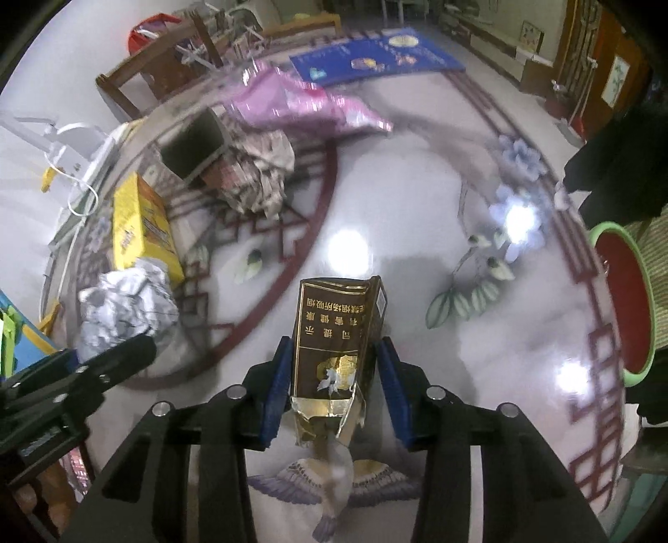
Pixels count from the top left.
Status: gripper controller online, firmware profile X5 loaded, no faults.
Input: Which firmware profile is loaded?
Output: X5
Input: Hey, which is nearer the camera, the point at (272, 153) or the glossy patterned worktop at (376, 201)?
Output: the point at (272, 153)
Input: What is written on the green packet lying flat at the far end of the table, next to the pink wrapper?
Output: The flat item there is blue, not green.
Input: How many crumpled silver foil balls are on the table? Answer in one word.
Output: One
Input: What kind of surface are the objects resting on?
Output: A shiny table with floral decoration
Input: Between the point at (465, 89) and the glossy patterned worktop at (376, 201), how far is it?
Output: about 9.9 inches
Input: Depth order question: does the point at (407, 106) come after the point at (266, 417) going away from the camera?
Output: yes
